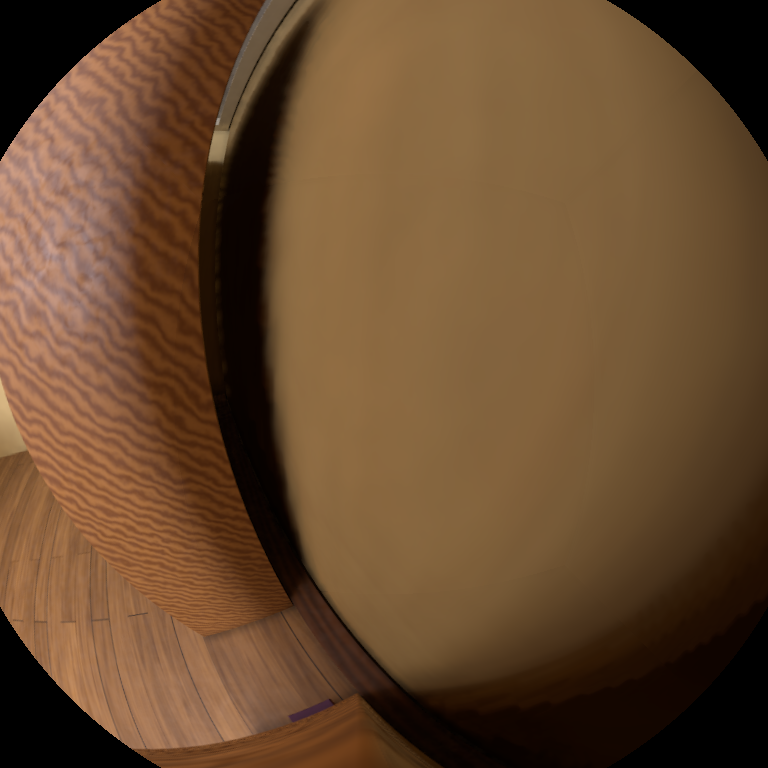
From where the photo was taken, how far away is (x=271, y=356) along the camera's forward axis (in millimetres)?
546

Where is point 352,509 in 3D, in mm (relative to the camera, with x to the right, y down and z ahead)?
(-47, 186, 365)

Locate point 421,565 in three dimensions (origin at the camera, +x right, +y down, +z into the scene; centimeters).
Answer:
(4.3, 20.6, 25.3)

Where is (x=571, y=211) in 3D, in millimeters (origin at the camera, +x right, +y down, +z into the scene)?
(93, -86, 90)

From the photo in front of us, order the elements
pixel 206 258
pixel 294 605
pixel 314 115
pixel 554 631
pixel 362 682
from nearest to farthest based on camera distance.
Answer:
pixel 554 631
pixel 314 115
pixel 362 682
pixel 294 605
pixel 206 258

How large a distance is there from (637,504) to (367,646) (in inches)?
41.70

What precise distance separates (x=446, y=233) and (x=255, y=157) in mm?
796

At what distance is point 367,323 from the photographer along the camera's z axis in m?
0.244

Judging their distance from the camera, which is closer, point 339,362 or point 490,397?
point 490,397

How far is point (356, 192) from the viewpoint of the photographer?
215 millimetres

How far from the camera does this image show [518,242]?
11.9cm

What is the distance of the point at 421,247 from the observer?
0.174m

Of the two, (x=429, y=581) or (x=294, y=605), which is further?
(x=294, y=605)

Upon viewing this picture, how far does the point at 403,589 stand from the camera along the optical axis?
0.989 feet

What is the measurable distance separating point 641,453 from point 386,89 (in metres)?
0.347

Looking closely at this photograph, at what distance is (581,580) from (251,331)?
0.831m

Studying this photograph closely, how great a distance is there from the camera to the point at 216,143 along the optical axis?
4.290ft

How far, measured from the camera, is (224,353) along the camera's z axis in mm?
1716

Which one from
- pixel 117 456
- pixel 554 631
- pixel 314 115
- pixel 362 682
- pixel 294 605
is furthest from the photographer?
pixel 294 605

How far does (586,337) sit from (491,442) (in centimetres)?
8.9

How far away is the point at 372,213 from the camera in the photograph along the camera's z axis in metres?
0.205

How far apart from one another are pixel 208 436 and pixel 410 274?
461 mm

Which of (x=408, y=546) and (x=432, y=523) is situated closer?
(x=432, y=523)
